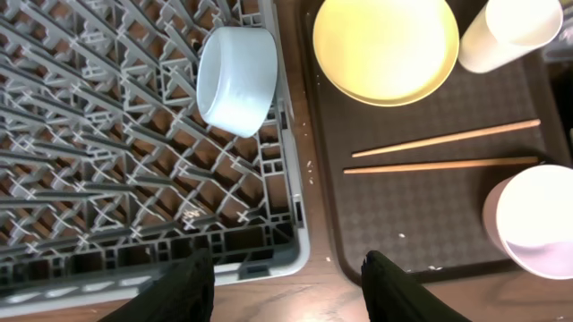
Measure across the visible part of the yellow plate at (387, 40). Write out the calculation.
True size ≈ 18.0 cm
Edges: (315, 53), (457, 53)
Size in pixels = 457 − 315 = 142 px
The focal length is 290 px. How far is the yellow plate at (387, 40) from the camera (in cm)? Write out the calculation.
Distance from the camera = focal length × true size ÷ size in pixels = 290 × 18.0 ÷ 142 = 36.8 cm
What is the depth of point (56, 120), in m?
0.379
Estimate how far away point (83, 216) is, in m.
0.365
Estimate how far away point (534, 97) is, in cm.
37.0
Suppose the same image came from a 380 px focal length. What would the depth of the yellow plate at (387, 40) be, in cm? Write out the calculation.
Distance from the camera = focal length × true size ÷ size in pixels = 380 × 18.0 ÷ 142 = 48.2 cm
